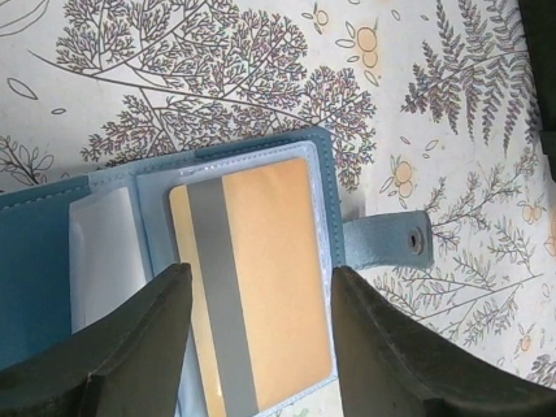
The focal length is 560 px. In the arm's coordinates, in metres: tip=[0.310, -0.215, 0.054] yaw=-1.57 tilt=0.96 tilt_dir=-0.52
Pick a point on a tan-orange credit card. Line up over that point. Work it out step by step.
Tan-orange credit card: pixel (242, 214)
Going straight down, the gripper lands at: (200, 256)
Gap right in the image: about 0.016 m
Gap up in the image: about 0.012 m
Image right, in the arm's axes = (cos(yaw), sin(yaw)) = (cos(-1.57), sin(-1.57)) = (0.001, -1.000)
Image up, in the arm's axes = (-sin(yaw), cos(yaw)) = (1.000, 0.001)
Move = gap right * image right + gap up * image up = 0.016 * (0.001, -1.000) + 0.012 * (1.000, 0.001) = (0.012, -0.016) m
New position = tip + move = (0.310, -0.215) + (0.012, -0.016) = (0.322, -0.231) m
Length of the move = sqrt(0.012^2 + (-0.016)^2) = 0.02000 m
Lined up before moving (within 0.02 m)? 0.02000 >= 0.02, so no
